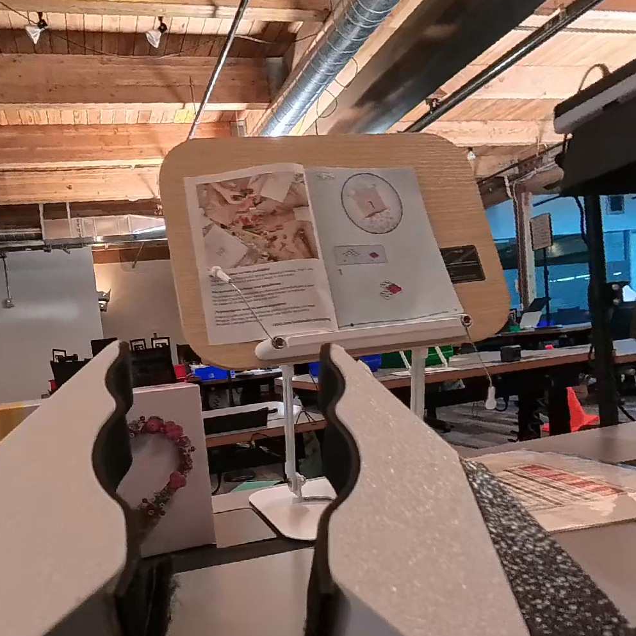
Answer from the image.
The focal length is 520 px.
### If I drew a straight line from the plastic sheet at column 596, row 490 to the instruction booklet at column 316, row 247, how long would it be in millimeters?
Best guess: 337 mm.

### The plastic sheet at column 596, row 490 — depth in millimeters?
Somewhere near 500 mm.

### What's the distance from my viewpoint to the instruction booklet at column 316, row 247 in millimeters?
It's roughly 514 mm from the lens.

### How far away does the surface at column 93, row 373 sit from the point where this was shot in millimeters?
Somewhere near 107 mm.

